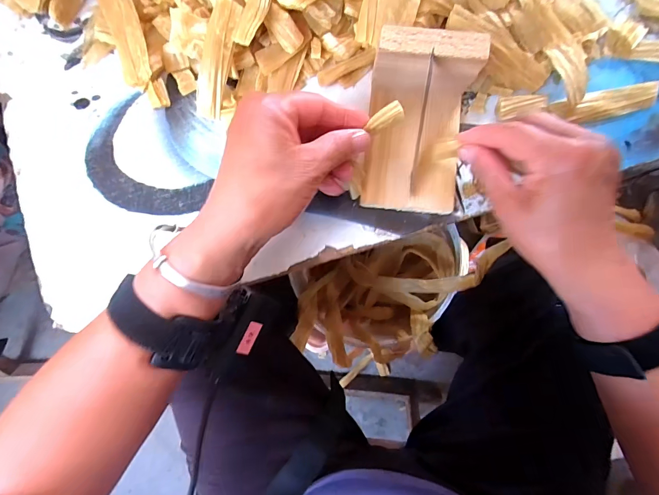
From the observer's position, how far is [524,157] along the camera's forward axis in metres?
0.222

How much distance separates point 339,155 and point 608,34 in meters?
0.261

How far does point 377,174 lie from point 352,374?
22.22 inches

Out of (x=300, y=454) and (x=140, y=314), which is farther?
(x=300, y=454)

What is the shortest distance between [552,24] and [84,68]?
0.389 metres

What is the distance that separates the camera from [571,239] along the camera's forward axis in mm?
225

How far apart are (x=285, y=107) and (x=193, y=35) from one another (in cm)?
13.5

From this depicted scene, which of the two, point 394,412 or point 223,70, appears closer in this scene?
point 223,70

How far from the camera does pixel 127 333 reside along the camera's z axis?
20.3 cm

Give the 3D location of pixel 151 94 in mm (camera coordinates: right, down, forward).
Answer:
(-151, -130, 308)

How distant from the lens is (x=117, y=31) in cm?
29.9

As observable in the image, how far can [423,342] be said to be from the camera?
0.506 metres

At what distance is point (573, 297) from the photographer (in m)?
0.237

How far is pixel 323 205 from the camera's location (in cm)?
29.8

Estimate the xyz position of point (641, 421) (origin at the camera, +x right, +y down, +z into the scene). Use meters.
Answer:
(0.209, 0.116, 0.243)

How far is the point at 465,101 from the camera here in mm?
305

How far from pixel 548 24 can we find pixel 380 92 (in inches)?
5.40

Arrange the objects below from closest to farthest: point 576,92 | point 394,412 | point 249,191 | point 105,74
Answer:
1. point 249,191
2. point 576,92
3. point 105,74
4. point 394,412

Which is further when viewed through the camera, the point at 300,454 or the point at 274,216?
the point at 300,454

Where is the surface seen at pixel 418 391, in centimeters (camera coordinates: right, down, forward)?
(17.9, 29.0, 72.8)

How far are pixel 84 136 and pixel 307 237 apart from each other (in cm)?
21.0

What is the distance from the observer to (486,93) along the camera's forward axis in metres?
0.297

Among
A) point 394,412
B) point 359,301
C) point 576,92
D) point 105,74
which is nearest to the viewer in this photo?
point 576,92
